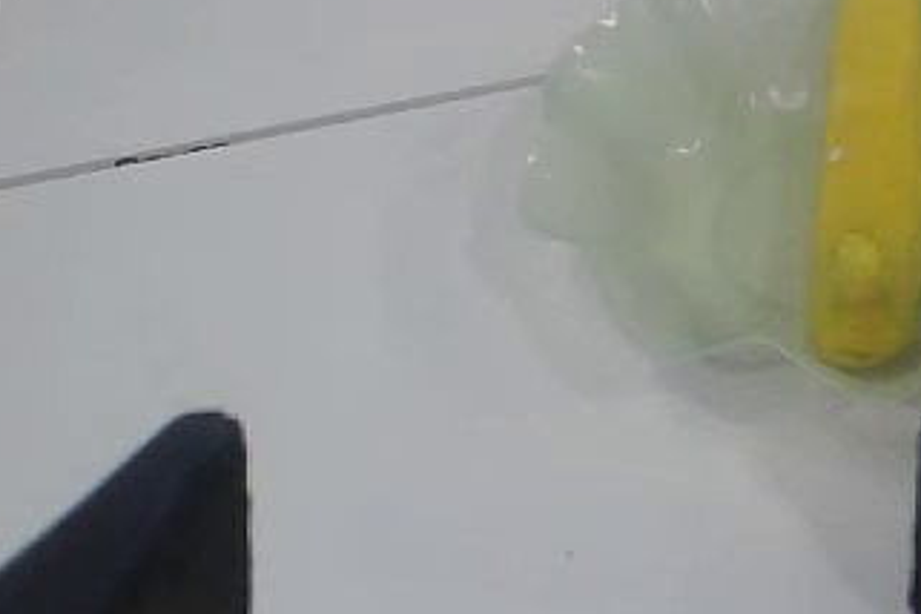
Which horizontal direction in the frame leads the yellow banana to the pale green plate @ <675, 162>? Left
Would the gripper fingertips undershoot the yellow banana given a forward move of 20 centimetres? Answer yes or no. Yes
